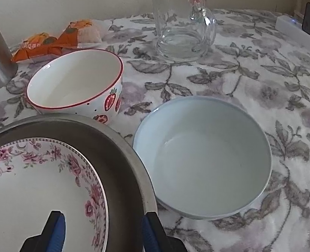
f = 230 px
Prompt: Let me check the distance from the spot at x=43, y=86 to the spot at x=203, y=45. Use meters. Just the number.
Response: 0.236

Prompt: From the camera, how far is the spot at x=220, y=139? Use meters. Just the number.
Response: 0.213

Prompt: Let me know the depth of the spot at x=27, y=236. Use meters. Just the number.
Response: 0.157

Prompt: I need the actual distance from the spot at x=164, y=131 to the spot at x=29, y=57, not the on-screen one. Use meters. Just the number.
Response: 0.309

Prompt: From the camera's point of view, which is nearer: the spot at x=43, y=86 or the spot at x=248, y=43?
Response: spot at x=43, y=86

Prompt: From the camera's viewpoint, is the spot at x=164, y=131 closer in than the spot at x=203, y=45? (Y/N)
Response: Y

